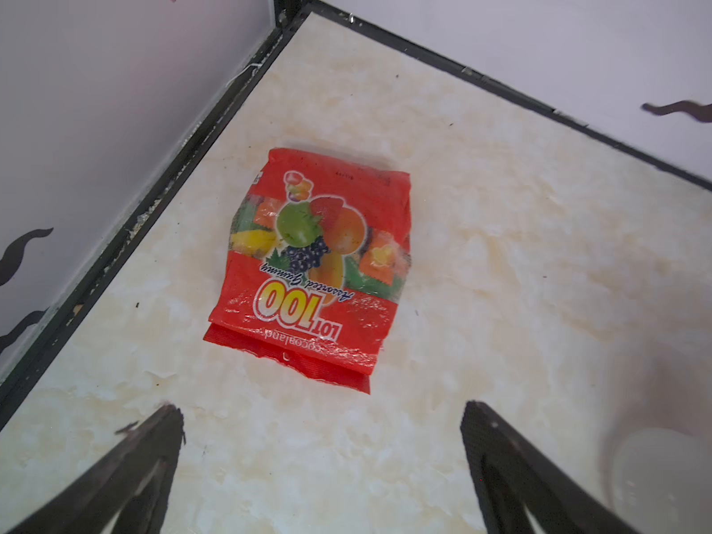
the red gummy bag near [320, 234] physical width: 144 mm.
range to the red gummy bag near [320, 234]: 243 mm.
